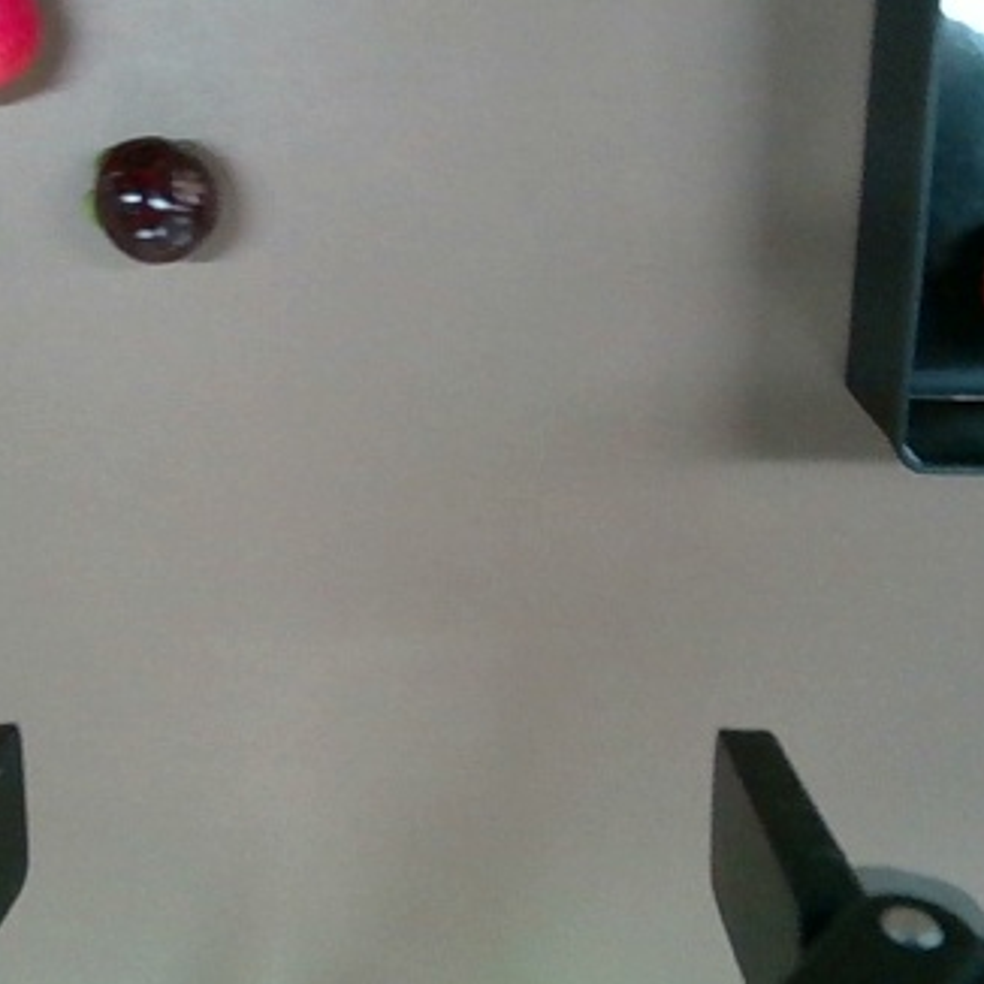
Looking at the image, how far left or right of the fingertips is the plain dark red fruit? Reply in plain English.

The horizontal offset in the image from the tool tip to the plain dark red fruit is 0.126 meters to the left.

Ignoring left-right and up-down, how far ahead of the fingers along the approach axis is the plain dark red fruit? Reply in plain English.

The along-axis distance from the fingertips to the plain dark red fruit works out to 0.395 meters.

